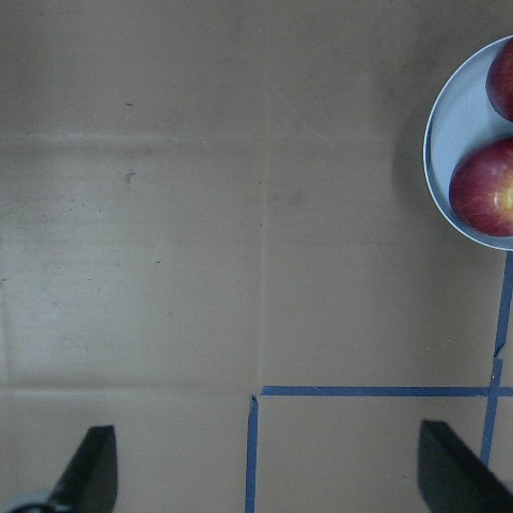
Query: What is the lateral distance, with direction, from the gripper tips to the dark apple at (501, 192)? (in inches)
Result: Right by 7.8 in
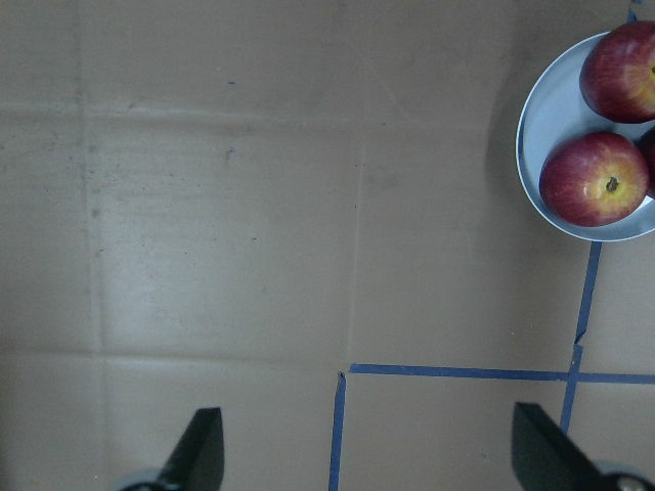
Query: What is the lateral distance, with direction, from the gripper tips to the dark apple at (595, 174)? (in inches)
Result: Right by 7.8 in
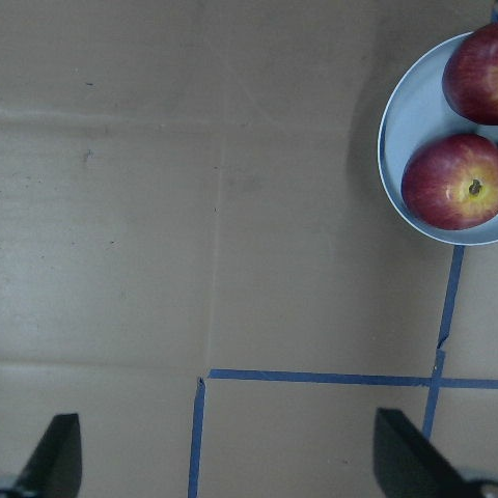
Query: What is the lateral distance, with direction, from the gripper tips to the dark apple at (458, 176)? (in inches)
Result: Right by 7.8 in
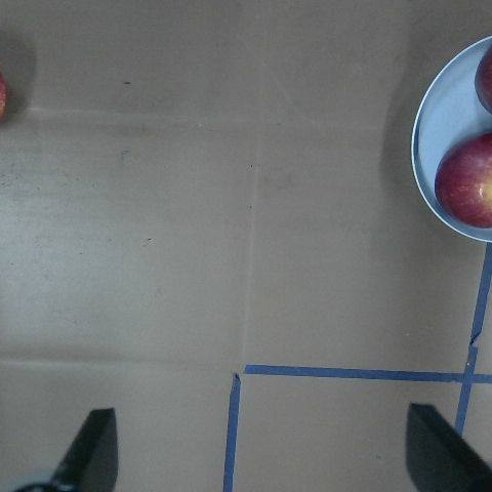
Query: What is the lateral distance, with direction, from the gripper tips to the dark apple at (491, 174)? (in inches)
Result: Right by 7.8 in
